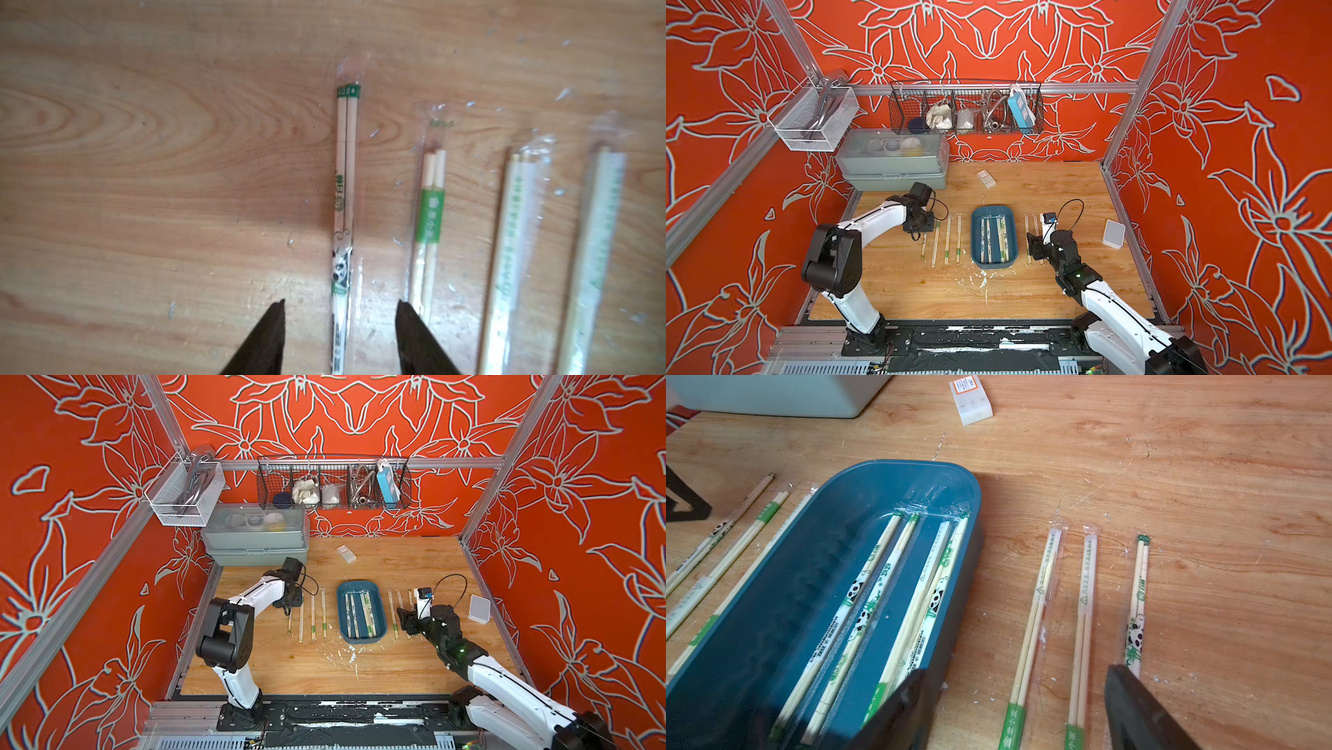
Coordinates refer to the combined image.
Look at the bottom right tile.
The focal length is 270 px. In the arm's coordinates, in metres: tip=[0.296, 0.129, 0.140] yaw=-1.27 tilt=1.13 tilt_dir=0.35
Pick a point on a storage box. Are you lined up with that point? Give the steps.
Storage box: pixel (763, 625)
Going straight down, the gripper lands at: (1039, 720)
Error right in the picture ≈ -0.215 m
Error up in the picture ≈ 0.055 m
Picture right, in the arm's axes = (cos(yaw), sin(yaw)) = (cos(-1.27), sin(-1.27)) = (0.296, -0.955)
Picture up, in the arm's axes = (-sin(yaw), cos(yaw)) = (0.955, 0.296)
Move = error right × picture right + error up × picture up = -0.215 × (0.296, -0.955) + 0.055 × (0.955, 0.296) = (-0.011, 0.222) m
New position = tip + move = (0.296, 0.129) + (-0.011, 0.222) = (0.285, 0.351) m
Distance to move = √((-0.011)² + 0.222²) = 0.222 m
Lined up (within 0.02 m)? 0.222 ≥ 0.02, so no
